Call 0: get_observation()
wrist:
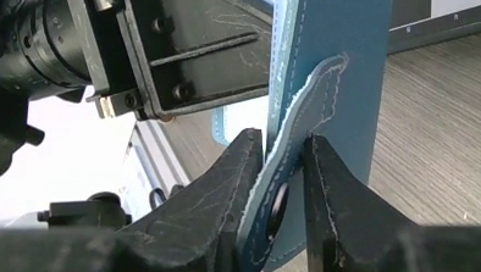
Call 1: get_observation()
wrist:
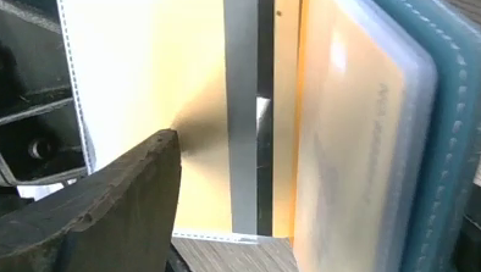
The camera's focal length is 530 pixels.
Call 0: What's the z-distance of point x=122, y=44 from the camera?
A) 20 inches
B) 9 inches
B) 9 inches

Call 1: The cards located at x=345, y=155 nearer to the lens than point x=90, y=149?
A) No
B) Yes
B) Yes

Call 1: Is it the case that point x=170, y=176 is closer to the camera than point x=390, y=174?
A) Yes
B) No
B) No

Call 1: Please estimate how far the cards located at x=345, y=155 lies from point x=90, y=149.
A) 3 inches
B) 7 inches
A) 3 inches

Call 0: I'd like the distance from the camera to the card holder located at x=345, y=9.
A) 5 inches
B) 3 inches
A) 5 inches

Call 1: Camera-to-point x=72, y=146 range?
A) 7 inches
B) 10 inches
A) 7 inches

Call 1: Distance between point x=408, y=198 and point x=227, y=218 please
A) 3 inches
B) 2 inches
A) 3 inches

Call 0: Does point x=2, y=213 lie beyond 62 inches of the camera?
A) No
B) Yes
A) No

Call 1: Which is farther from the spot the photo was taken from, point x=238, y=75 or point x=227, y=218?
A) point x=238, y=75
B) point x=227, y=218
B) point x=227, y=218

